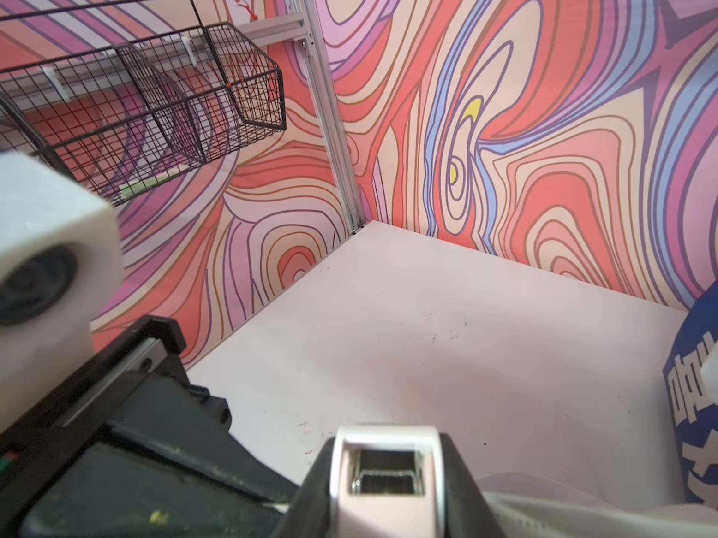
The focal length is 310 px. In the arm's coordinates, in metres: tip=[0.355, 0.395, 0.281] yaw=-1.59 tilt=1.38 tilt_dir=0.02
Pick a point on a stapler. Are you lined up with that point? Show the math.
Stapler: pixel (386, 522)
Spot straight below the gripper: (392, 452)
Offset right in the picture ≈ -0.001 m
Offset up in the picture ≈ -0.019 m
Picture right, in the arm's axes = (cos(yaw), sin(yaw)) = (cos(-1.59), sin(-1.59)) = (-0.019, -1.000)
Picture up, in the arm's axes = (-sin(yaw), cos(yaw)) = (1.000, -0.019)
Move = offset right · picture right + offset up · picture up = -0.001 · (-0.019, -1.000) + (-0.019) · (1.000, -0.019) = (-0.019, 0.001) m
Goal = tip + move = (0.355, 0.395) + (-0.019, 0.001) = (0.336, 0.396) m
Length of the move = √((-0.019)² + 0.001²) = 0.019 m
Lined up (within 0.02 m)? 0.019 < 0.02, so yes
